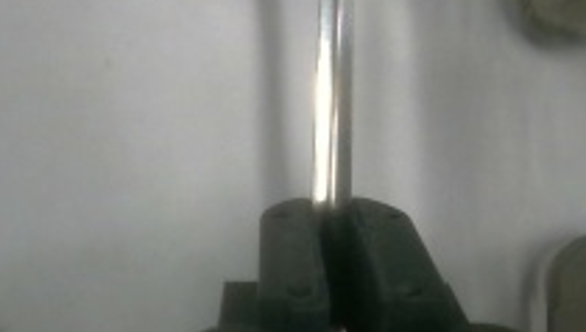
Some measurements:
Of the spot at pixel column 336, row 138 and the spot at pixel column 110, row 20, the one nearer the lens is the spot at pixel column 336, row 138.
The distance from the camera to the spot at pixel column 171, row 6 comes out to 12 centimeters.
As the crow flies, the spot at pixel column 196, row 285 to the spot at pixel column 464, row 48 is 7 centimeters.
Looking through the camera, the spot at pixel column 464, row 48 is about 13 centimeters away.
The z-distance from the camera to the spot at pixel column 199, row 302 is 12 centimeters.
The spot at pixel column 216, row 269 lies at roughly 12 centimeters from the camera.
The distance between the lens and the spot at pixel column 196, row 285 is 12 centimeters.
